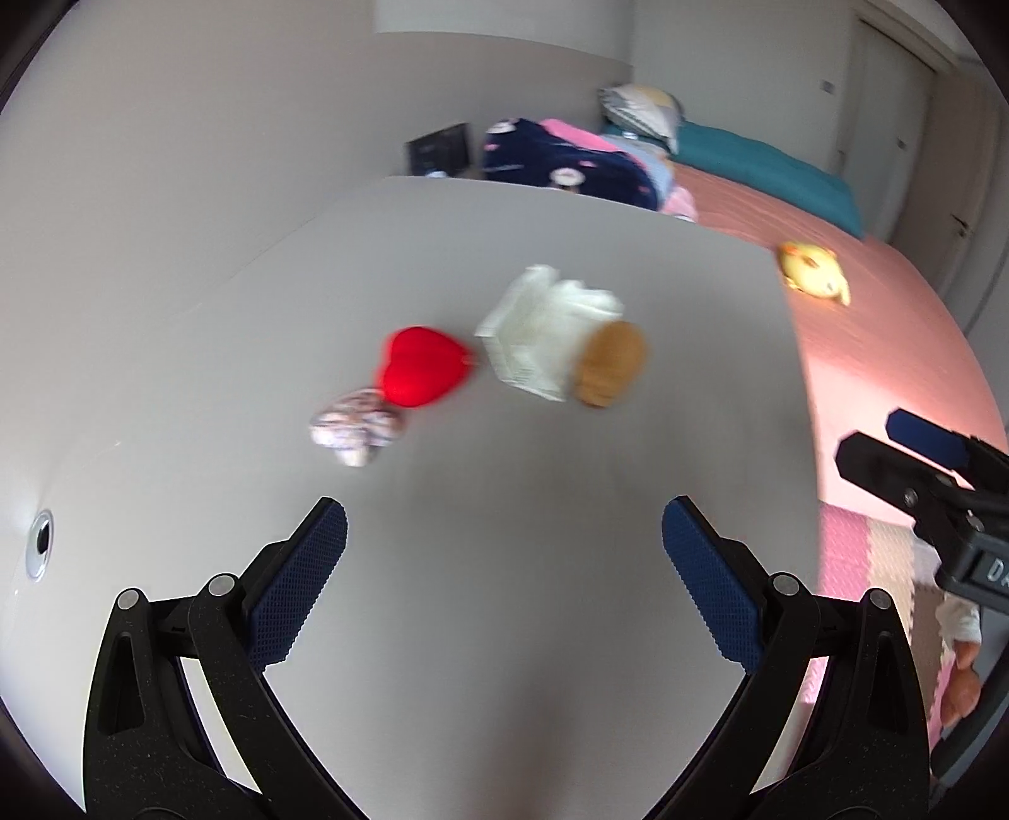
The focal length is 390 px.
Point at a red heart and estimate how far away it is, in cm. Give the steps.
Pixel: (425, 366)
Edge pixels: (384, 359), (463, 380)
Apparent span = sqrt((463 - 384)^2 + (380 - 359)^2) = 82 px
True span ≈ 4.1 cm
Distance = focal length * true span / apparent span = 390 * 4.1 / 82 = 19.5 cm
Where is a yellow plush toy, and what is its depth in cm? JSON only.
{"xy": [811, 269], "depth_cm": 73.3}
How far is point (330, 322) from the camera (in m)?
0.243
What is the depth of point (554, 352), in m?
0.197
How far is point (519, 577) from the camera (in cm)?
14.2
